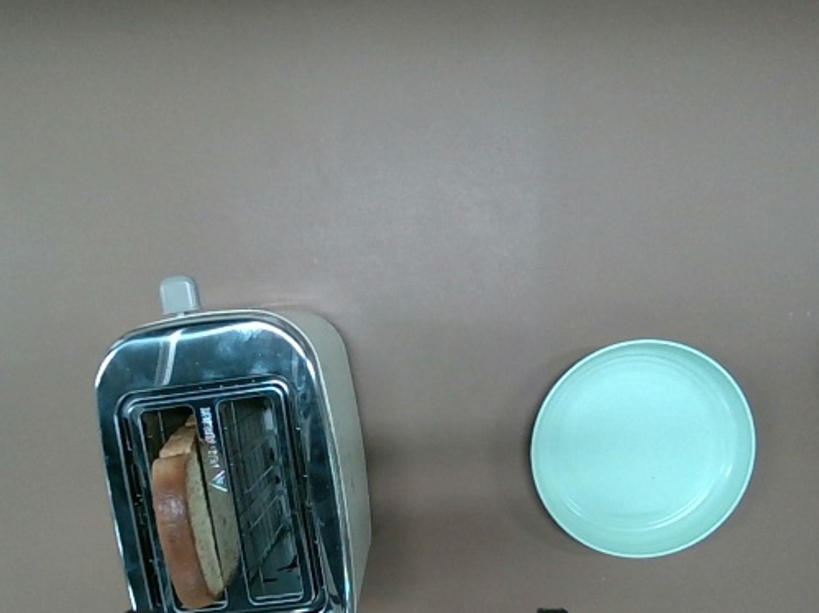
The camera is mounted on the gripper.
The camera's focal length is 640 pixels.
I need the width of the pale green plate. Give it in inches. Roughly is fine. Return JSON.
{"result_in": 8}

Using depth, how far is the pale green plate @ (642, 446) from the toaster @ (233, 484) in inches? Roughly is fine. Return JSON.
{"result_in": 15}

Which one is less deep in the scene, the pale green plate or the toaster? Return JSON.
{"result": "toaster"}

